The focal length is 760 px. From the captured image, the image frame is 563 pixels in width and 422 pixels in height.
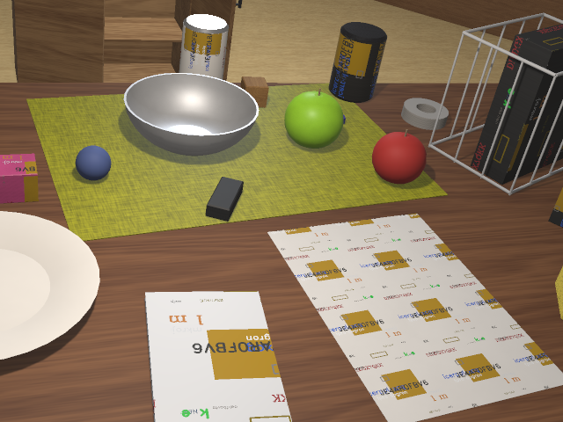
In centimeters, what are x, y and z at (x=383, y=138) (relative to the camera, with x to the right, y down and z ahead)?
(13.5, -9.7, 101.1)

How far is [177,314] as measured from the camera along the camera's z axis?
0.742 metres

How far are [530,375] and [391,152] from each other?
347 mm

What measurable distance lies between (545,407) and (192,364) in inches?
13.36

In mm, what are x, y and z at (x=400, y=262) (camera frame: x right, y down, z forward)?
(139, 60, 885)

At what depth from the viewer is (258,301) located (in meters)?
0.777

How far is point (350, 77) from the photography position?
3.918ft

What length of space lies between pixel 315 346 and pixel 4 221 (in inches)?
14.16

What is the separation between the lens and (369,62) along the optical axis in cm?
118.0

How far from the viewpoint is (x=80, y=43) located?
2.374 m

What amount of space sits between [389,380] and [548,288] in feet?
0.893

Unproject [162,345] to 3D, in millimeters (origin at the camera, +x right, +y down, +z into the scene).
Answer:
(-111, 125, 705)

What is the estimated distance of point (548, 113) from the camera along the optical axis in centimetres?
105.1

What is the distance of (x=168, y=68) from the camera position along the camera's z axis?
2803 millimetres

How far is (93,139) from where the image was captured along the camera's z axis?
100.6 cm

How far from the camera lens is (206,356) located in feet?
2.302
